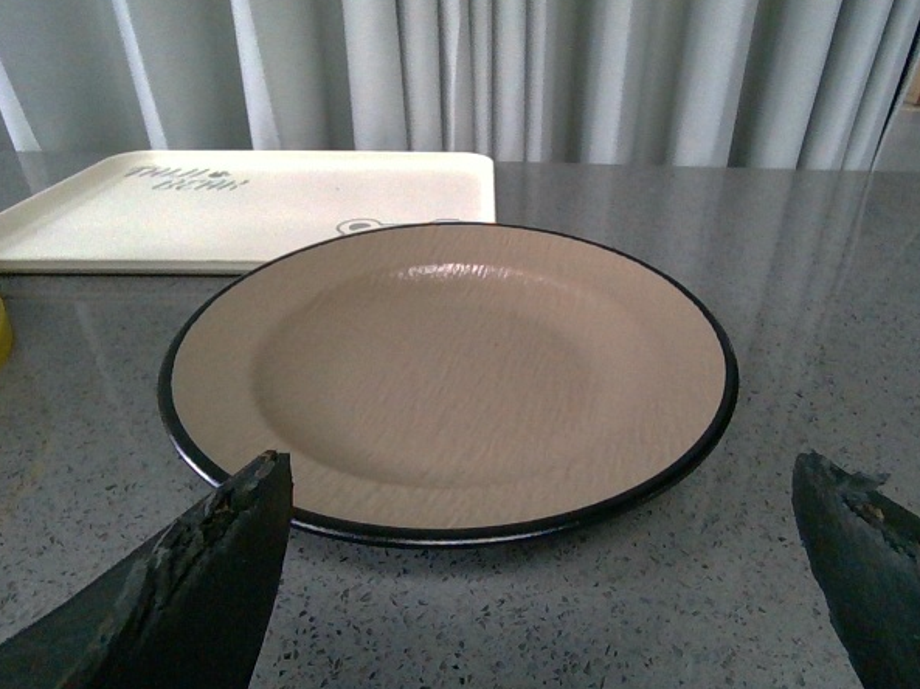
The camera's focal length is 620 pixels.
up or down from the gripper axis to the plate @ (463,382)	Down.
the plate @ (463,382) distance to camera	27.8 cm.
